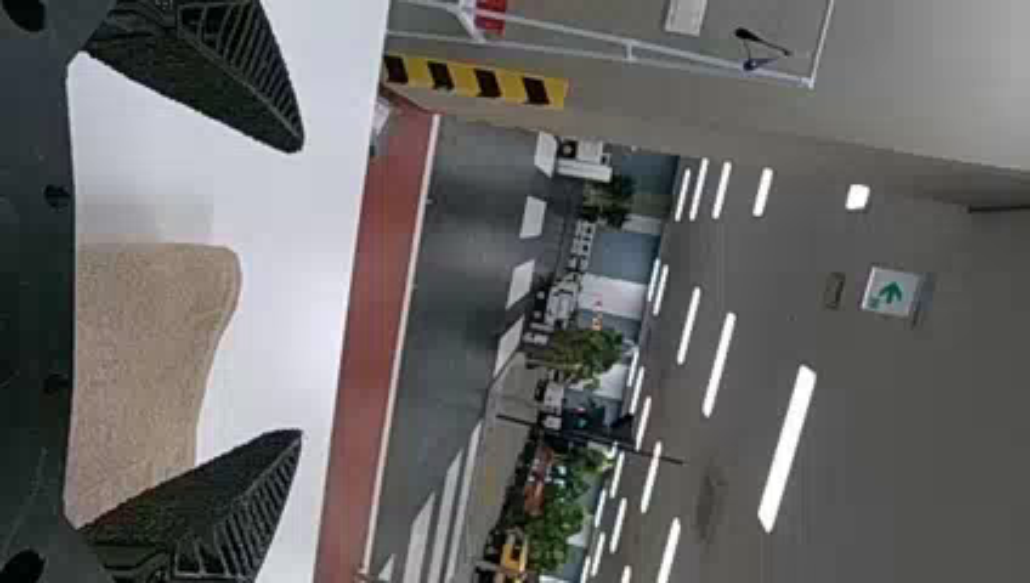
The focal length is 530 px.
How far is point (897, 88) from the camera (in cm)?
173.0
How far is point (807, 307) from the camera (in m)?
4.115
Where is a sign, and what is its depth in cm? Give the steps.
Position in the image: (892, 287)
Edge pixels: (887, 315), (896, 270)
Size in the image = √((896 − 887)² + (315 − 270)²) = 46 px
Real size ≈ 23.3 cm
Depth = focal length × real size / size in the image = 530 × 23.3 / 46 = 268.5 cm
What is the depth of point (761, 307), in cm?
523.5
